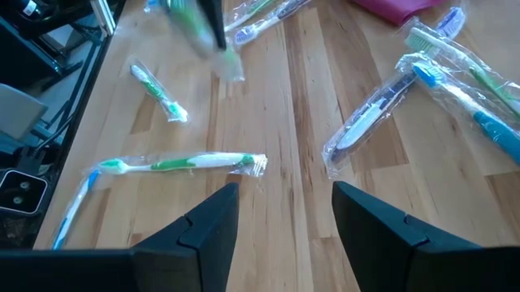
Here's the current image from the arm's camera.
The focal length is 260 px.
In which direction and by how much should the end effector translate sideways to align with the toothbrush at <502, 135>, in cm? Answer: right by 16.0
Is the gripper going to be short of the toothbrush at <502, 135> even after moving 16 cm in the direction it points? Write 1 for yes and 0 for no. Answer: 0
